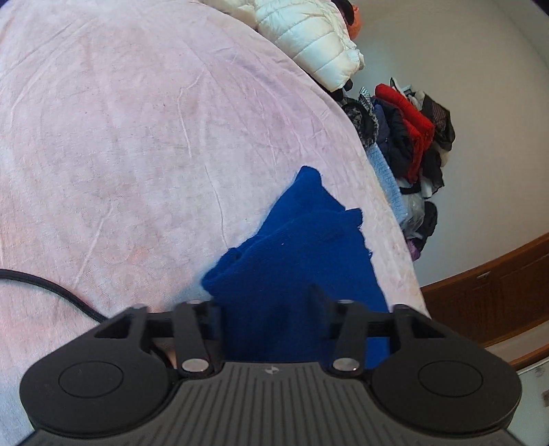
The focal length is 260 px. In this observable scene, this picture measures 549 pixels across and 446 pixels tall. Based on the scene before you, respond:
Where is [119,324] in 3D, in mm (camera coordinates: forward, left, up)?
(79, 57, -36)

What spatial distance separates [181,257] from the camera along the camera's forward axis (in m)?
0.14

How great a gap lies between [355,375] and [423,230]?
213.3 centimetres

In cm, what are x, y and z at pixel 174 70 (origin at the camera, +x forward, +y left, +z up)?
(18.4, 8.7, 14.0)

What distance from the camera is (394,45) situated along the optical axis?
185.0 centimetres

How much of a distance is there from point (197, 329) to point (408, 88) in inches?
98.57

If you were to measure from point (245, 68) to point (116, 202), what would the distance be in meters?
0.27

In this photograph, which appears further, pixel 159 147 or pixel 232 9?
pixel 232 9

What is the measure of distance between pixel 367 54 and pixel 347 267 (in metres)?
2.67

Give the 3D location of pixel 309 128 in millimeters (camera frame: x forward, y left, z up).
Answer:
(363, -56, 150)

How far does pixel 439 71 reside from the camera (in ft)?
5.45

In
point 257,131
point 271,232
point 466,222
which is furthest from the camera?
point 466,222

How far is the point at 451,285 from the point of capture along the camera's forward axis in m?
1.90

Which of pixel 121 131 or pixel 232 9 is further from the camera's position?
pixel 232 9

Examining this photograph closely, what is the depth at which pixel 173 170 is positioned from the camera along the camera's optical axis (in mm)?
157

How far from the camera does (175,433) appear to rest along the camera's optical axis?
35 mm

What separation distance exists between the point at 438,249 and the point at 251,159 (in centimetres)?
232.6

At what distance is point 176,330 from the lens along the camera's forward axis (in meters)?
0.08

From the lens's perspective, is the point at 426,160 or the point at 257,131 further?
the point at 426,160

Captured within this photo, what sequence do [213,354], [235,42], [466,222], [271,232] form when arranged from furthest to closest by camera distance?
[466,222], [235,42], [271,232], [213,354]

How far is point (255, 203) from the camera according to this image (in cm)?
21.3

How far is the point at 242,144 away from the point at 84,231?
16.1 cm

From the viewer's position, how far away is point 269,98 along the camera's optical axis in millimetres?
307
